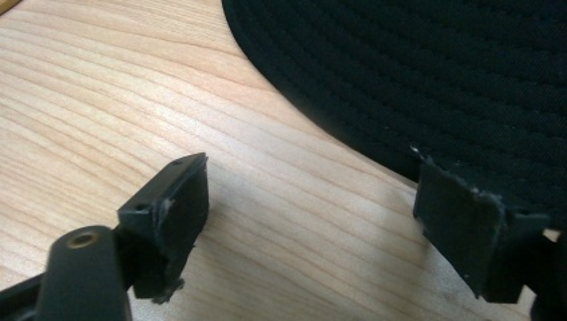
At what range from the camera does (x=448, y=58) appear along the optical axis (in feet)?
0.34

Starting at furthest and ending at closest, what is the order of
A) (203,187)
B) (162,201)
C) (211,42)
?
(211,42) > (203,187) > (162,201)

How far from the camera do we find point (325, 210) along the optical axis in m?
0.10

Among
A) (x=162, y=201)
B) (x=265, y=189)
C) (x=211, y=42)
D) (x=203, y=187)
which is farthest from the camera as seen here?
(x=211, y=42)

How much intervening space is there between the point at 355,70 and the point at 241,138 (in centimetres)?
5.4

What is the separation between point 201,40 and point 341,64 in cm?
7.4

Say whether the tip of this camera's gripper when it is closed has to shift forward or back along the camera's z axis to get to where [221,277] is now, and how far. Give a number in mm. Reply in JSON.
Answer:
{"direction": "back", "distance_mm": 18}

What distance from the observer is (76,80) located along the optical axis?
135 millimetres

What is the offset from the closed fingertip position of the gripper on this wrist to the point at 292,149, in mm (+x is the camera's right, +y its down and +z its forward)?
(-5, -13, 4)

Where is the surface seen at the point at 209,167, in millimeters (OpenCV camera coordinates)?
(-28, 3, 113)

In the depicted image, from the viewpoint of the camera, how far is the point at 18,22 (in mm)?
155

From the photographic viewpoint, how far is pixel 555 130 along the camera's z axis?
0.308ft

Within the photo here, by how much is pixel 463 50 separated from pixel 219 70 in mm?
100

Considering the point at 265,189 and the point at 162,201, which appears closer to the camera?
the point at 162,201

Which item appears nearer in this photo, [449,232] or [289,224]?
[449,232]

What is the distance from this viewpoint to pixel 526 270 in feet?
0.20

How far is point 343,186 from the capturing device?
109mm

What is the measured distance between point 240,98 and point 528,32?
105mm

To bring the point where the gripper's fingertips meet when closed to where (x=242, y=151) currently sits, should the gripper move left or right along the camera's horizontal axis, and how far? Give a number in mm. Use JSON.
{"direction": "left", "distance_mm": 25}

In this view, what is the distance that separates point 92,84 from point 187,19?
5.9cm

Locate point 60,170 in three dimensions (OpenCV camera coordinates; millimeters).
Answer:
(-86, 4, 112)

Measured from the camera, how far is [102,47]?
5.71 inches

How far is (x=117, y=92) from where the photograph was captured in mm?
131

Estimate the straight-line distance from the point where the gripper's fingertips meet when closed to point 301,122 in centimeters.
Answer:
2.7

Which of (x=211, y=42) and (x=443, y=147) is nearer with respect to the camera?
(x=443, y=147)

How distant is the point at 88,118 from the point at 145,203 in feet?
0.28

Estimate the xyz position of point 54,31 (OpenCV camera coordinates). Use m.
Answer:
(-0.120, -0.068, 0.151)
